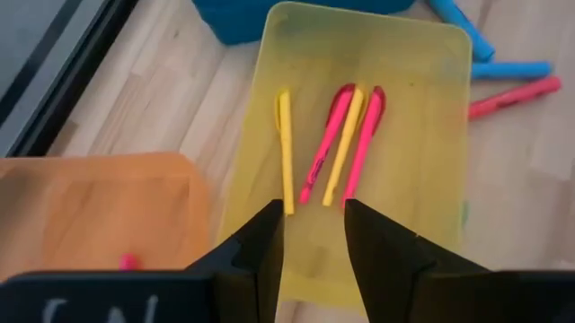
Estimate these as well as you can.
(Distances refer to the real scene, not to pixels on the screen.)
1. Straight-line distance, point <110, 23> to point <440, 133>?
roughly 39.1 cm
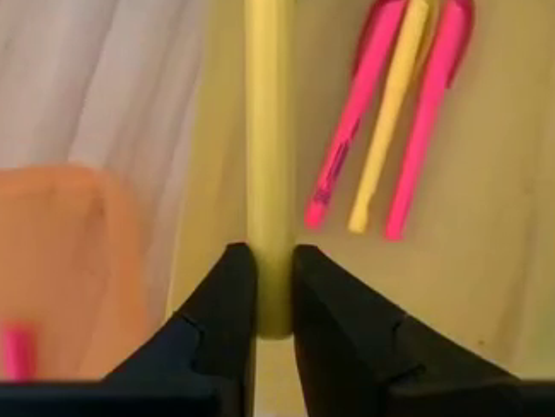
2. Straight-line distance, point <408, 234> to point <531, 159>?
roughly 7.5 cm
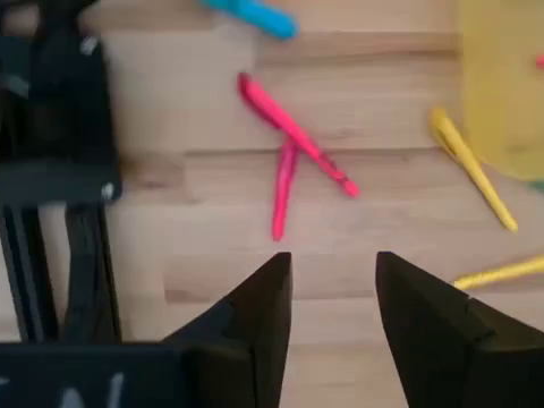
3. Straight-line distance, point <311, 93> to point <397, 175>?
roughly 10.2 cm
